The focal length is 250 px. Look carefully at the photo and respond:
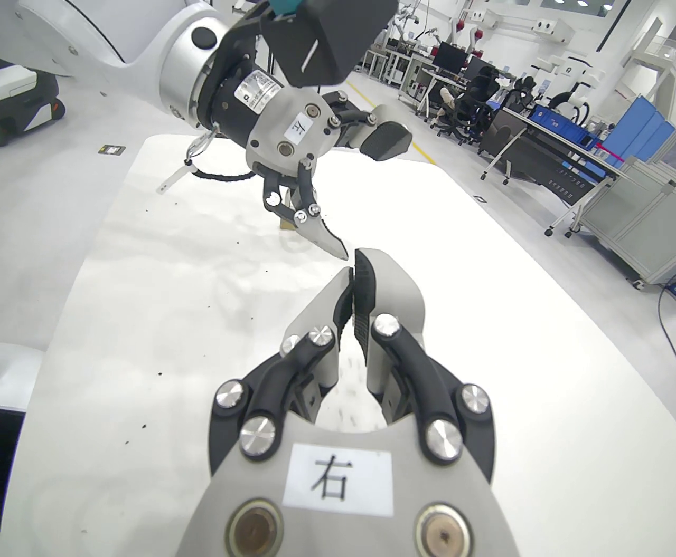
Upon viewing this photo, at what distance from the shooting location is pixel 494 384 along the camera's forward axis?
23.2 centimetres

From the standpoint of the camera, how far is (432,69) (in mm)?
4543

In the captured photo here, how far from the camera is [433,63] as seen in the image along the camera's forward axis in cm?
425.2

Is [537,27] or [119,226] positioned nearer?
[119,226]

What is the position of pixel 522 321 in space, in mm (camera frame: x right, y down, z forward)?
(216, 68, 305)

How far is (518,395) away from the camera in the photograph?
0.229 metres

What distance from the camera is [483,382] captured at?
0.230 meters

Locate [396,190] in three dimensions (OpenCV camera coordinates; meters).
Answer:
(0.096, -0.141, 0.469)

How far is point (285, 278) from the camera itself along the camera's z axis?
26.5 centimetres

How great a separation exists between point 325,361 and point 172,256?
0.790 ft

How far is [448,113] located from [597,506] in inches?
210.79

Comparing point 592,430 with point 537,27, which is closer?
point 592,430

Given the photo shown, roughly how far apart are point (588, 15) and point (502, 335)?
26.855 ft

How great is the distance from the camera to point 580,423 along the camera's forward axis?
0.733 ft

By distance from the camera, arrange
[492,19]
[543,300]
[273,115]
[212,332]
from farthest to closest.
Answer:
[492,19] → [543,300] → [212,332] → [273,115]

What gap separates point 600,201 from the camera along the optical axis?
262.9 centimetres

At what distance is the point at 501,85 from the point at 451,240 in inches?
217.42

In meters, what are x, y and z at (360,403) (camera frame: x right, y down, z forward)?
(0.012, 0.106, 0.191)

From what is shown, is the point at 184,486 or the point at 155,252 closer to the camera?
the point at 184,486

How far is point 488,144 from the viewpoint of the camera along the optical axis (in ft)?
12.879

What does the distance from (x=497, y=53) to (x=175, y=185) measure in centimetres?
826.7

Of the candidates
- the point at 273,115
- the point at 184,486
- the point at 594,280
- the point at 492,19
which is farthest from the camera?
the point at 492,19

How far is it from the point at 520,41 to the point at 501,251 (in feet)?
26.254
